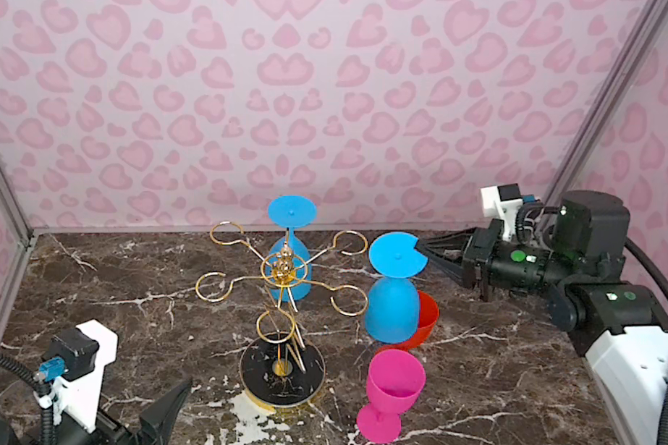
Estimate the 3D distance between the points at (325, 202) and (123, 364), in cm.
56.0
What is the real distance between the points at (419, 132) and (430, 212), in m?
0.229
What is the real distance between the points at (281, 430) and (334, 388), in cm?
12.7
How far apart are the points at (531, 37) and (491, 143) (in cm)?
22.0
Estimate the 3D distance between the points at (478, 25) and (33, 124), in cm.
83.8
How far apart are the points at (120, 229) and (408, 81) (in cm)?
69.3
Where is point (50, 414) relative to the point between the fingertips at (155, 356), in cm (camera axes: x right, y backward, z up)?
-5.6, 13.7, -2.5
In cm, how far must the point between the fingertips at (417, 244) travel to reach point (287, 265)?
17.7
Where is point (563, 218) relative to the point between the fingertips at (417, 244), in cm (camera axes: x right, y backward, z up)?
11.7, 13.3, 2.2
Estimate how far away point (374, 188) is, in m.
1.184
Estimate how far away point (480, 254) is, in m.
0.626
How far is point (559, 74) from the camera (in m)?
0.984
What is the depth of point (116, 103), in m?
1.031
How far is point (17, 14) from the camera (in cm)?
89.8
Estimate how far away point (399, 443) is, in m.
0.911
